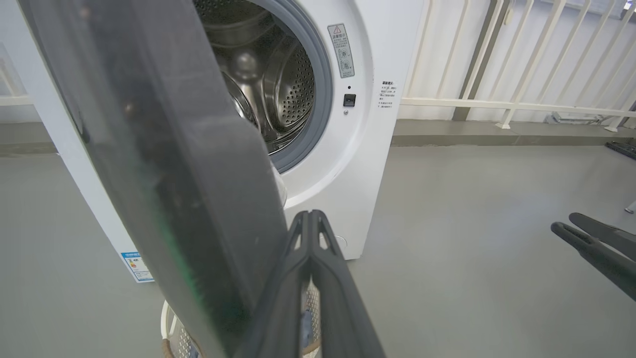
does the camera sit more than 1000 millimeters from the point at [297, 171]
=> no
Let me know the depth of the point at [476, 282]. Report lengths in mm.
=> 653 millimeters
Can you tell how far the point at [129, 300] is from the camera? Report lengths in mm.
=> 557 millimeters
Distance of the point at [403, 176] from camera < 500 millimeters?
=> no
Give me the depth of the point at [550, 145]. Report lengths in mm.
=> 1473 millimeters
what is distance of the point at [413, 185] to the camera
Report lengths in mm.
=> 1035 millimeters
